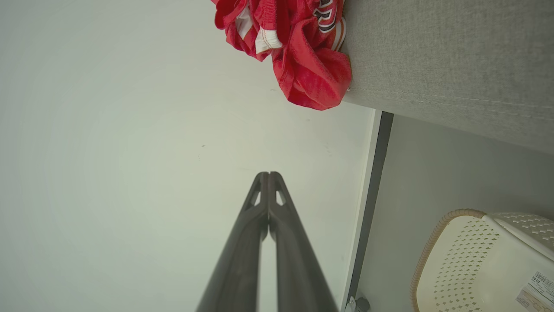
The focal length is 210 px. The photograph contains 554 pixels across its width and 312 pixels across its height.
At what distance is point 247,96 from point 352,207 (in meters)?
0.56

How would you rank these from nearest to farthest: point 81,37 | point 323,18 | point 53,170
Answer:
1. point 323,18
2. point 81,37
3. point 53,170

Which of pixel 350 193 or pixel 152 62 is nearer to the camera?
pixel 152 62

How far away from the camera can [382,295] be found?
0.80m

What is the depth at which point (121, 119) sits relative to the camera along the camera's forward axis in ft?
1.95

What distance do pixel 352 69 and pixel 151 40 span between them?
0.52 m

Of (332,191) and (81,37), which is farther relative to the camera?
(332,191)

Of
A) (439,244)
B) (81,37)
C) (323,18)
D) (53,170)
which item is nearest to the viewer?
(323,18)

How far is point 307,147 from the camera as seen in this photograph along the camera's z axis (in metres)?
0.69

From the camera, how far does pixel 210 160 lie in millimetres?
673

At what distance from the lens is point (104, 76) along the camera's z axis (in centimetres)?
54.5

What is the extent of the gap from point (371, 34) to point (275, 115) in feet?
1.46

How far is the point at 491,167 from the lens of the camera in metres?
0.41

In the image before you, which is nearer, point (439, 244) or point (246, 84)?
point (439, 244)

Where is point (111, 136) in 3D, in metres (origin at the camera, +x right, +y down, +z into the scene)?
(-0.470, -0.103, 0.608)

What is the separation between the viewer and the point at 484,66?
117 millimetres

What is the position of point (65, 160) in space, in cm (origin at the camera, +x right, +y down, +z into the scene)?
(-62.0, -3.4, 61.6)

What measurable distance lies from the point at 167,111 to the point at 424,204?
0.78 m

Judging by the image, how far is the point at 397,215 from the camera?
706 millimetres

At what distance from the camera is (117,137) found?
611mm

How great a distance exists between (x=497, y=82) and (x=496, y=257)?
19.41 inches

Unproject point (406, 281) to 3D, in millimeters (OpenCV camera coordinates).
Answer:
(434, 358, 672)

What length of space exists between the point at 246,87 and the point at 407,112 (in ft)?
1.52
